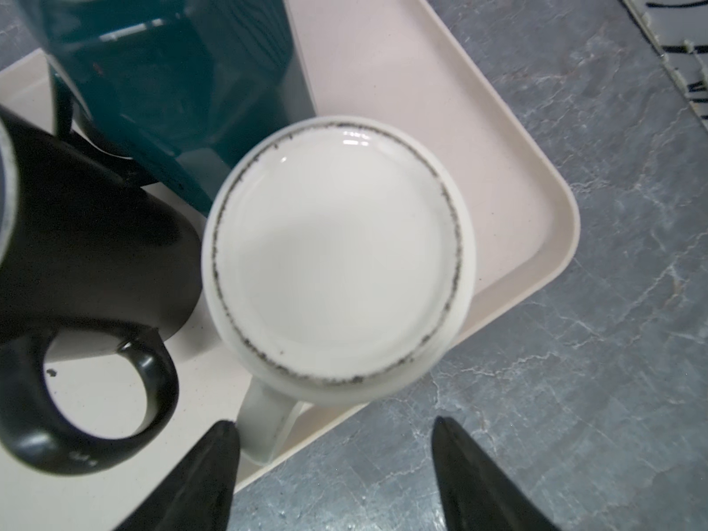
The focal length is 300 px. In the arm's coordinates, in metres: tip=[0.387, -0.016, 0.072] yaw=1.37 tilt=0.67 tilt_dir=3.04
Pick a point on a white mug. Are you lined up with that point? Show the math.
White mug: pixel (336, 248)
Where the gripper would land if it went straight down: (346, 392)
Gap right in the picture ≈ 0.001 m
Gap up in the picture ≈ 0.051 m
Picture right, in the arm's axes = (cos(yaw), sin(yaw)) = (cos(1.37), sin(1.37)) = (0.199, 0.980)
Picture up, in the arm's axes = (-sin(yaw), cos(yaw)) = (-0.980, 0.199)
Move = gap right × picture right + gap up × picture up = 0.001 × (0.199, 0.980) + 0.051 × (-0.980, 0.199) = (-0.050, 0.011) m
Goal = tip + move = (0.387, -0.016) + (-0.050, 0.011) = (0.337, -0.005) m
Length of the move = √((-0.050)² + 0.011²) = 0.051 m
Lined up (within 0.02 m)? 0.051 ≥ 0.02, so no
